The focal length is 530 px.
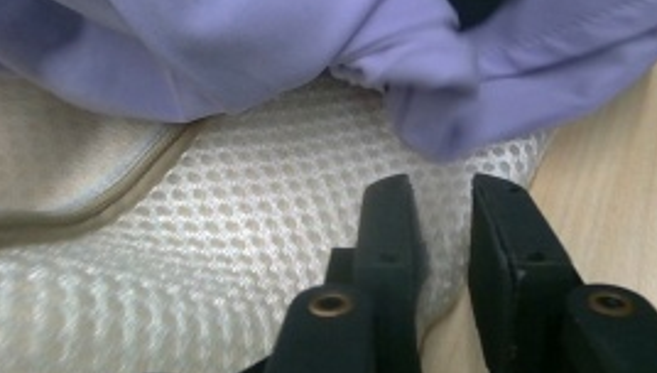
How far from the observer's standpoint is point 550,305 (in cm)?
6.8

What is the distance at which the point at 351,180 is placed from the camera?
0.105 metres

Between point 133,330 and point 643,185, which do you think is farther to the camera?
point 643,185

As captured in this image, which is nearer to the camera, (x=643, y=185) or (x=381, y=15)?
(x=381, y=15)

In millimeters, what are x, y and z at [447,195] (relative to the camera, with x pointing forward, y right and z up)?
(101, 23, -2)

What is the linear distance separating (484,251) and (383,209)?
0.018 m

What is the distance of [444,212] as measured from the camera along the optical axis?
0.329ft

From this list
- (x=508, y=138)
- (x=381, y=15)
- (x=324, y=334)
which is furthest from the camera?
(x=508, y=138)

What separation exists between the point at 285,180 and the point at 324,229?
12mm

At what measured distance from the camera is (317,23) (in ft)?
0.313

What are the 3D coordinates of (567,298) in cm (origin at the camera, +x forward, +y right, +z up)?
(6.5, 3.1, -1.4)

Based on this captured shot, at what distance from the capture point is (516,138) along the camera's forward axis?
109mm

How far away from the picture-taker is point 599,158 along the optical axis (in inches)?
5.06

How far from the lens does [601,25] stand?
0.110 metres

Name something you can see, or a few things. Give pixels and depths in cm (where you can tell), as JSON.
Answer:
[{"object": "lilac garment", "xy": [275, 3], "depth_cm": 9.5}, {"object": "white mesh laundry bag", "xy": [175, 249]}]

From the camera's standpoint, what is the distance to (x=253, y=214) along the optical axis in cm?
10.1
